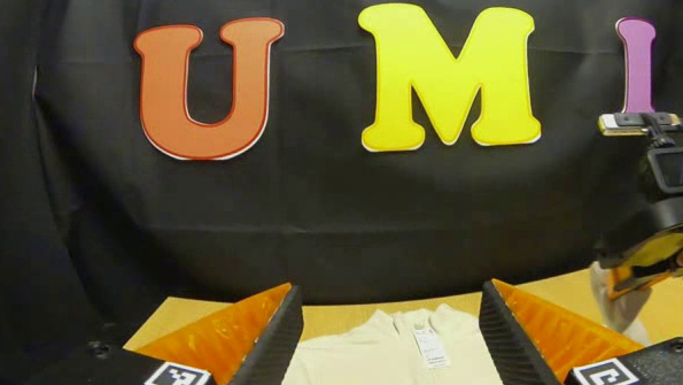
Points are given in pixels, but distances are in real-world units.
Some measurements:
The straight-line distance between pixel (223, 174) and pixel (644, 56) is 0.92m.
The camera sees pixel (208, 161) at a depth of 0.62m.
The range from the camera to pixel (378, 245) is 0.64m.
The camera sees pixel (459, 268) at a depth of 0.65m.
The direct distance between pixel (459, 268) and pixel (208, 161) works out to 0.51m.
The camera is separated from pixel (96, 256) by 0.66m.
